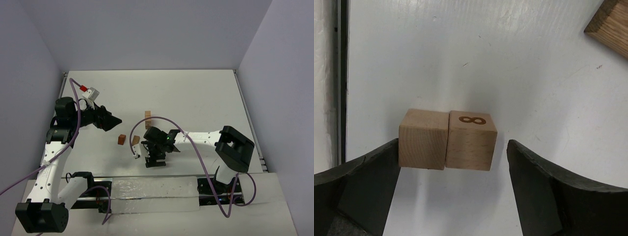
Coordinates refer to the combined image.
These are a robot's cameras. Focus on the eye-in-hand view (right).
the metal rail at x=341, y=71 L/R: left
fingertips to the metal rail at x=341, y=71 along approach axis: 31mm
